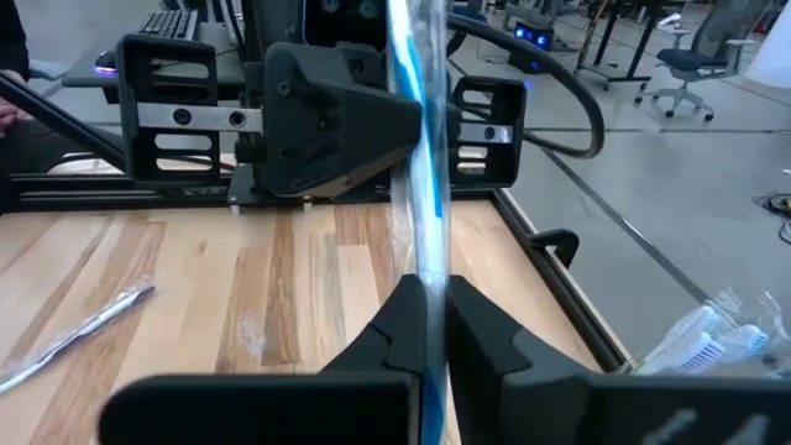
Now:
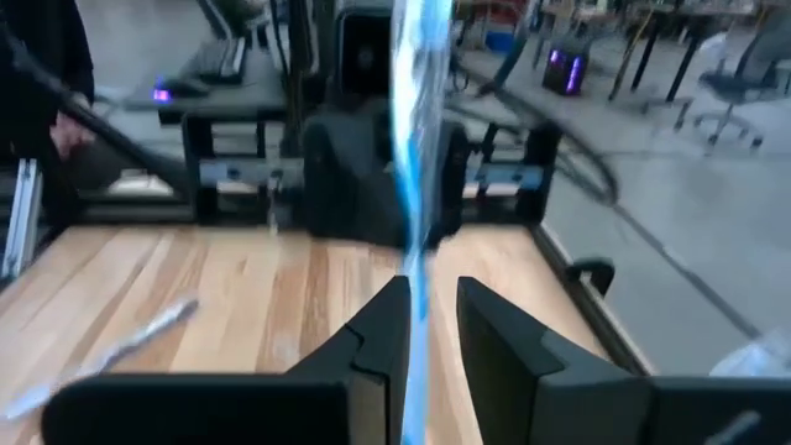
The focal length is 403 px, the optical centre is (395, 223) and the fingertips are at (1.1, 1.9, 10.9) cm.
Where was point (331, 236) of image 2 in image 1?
[297, 210]
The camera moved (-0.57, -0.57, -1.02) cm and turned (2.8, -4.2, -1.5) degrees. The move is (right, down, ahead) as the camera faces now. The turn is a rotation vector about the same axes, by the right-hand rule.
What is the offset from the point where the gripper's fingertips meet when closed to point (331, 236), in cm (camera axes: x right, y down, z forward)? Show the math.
Same point in image 1: (297, 210)
Lens distortion: small
With the camera's turn undone = (297, 210) rotated by (-2.8, 4.2, 1.5) degrees = (328, 228)
Disparity in y = 228 − 236 = -8 px, too small to triangulate
Depth ≈ 18.5 cm
Right of the camera = (x − centre x) × depth ÷ focal length = (331 − 395) × 18.5 ÷ 403 = -2.9 cm
Down from the camera = (y − centre y) × depth ÷ focal length = (236 − 223) × 18.5 ÷ 403 = 0.6 cm
Offset = (right, down, depth) − fingertips = (-2.9, 0.6, 18.5) − (1.1, 1.9, 10.9) = (-4.0, -1.3, 7.6) cm
Between the fingers? no
